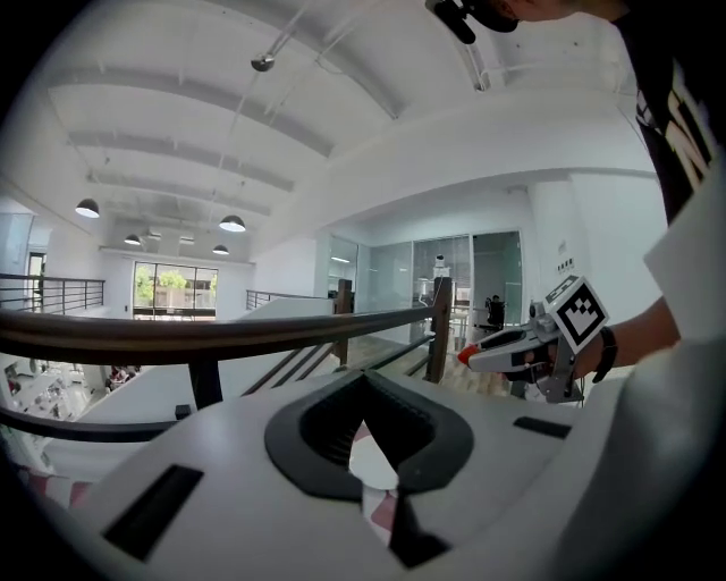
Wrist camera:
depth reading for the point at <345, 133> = 247 cm
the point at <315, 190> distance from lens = 318 cm
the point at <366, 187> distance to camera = 219 cm
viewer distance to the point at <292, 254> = 414 cm
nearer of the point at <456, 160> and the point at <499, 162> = the point at <499, 162>
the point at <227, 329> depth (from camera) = 29 cm
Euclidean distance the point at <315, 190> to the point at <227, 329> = 363 cm
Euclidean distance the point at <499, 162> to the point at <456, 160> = 44 cm
